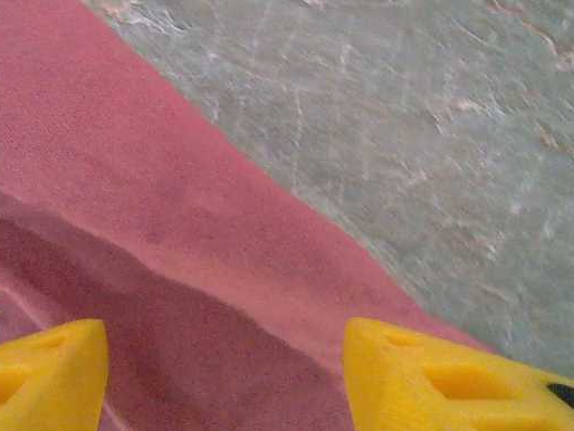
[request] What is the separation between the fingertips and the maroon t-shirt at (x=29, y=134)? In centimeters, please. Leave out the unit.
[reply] 7.5
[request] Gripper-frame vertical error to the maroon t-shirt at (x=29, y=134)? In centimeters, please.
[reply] 3.0 up
